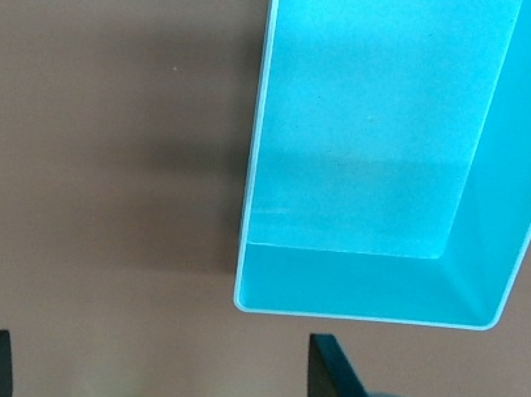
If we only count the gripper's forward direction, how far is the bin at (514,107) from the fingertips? 0.283 meters
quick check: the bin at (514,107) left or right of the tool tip Right
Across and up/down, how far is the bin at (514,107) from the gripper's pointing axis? Right: 0.291 meters and up: 0.075 meters
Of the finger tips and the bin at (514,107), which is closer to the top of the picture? The bin at (514,107)
